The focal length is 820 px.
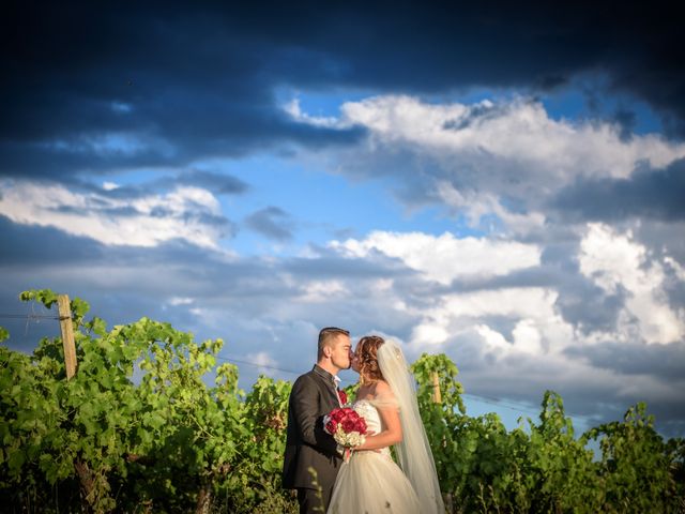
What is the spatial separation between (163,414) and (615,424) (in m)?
5.76

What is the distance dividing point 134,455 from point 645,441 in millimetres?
6616

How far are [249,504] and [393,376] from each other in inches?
203

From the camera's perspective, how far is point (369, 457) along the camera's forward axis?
6547mm

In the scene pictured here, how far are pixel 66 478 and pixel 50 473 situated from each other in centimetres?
125

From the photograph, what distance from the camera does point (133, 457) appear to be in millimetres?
10852

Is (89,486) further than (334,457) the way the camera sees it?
Yes

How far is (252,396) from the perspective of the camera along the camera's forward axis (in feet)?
36.9

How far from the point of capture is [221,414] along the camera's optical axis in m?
10.6

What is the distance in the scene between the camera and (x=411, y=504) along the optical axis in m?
6.51

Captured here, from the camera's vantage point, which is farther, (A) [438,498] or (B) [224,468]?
(B) [224,468]

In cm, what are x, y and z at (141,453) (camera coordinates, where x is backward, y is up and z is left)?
(-1080, -260, 266)

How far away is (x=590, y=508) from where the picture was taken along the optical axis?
9.41 meters

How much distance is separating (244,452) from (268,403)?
2.35ft

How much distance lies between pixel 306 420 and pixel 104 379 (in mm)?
4492

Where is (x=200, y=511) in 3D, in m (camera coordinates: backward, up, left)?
(-10.84, -3.38, 1.89)

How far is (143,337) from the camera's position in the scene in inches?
429

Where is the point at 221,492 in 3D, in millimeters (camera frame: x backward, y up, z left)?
(-10867, -3131, 1619)

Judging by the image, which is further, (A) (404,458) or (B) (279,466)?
(B) (279,466)

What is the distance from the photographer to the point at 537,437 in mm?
9789

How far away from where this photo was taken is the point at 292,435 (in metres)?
6.97
